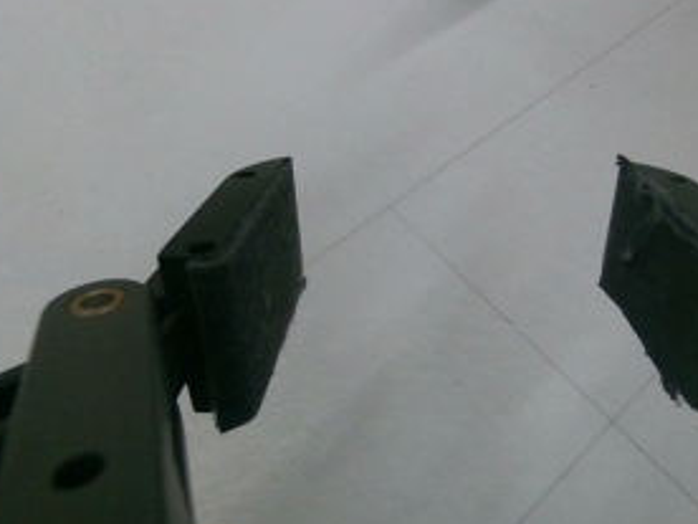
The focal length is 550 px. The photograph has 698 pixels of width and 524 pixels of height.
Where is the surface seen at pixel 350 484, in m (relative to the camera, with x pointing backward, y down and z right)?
(-0.139, 0.056, 0.001)

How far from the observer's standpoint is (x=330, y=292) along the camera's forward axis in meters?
0.165

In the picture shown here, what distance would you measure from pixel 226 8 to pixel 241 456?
181mm

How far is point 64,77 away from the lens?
0.219 metres

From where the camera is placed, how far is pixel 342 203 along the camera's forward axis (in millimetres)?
180

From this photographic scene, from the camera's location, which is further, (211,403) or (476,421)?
(476,421)

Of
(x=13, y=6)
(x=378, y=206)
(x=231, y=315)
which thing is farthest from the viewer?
(x=13, y=6)

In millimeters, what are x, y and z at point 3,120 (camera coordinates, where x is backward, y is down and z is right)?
(-210, -51, -122)

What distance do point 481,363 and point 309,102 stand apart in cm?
11.4

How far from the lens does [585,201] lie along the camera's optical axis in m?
0.172

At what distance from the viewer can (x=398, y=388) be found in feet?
0.490

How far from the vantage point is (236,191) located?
0.095m

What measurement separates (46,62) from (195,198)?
9.5 centimetres

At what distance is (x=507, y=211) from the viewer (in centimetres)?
17.3

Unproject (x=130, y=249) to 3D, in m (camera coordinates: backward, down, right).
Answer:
(-0.178, -0.004, -0.067)

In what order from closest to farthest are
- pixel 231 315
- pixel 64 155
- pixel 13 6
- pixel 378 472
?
1. pixel 231 315
2. pixel 378 472
3. pixel 64 155
4. pixel 13 6

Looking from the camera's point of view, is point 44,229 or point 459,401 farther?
point 44,229

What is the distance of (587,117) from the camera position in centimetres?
18.9

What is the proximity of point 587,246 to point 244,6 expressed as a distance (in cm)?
17.1

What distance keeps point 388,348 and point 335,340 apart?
0.015m

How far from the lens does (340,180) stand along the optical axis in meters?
0.185

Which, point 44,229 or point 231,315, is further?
point 44,229
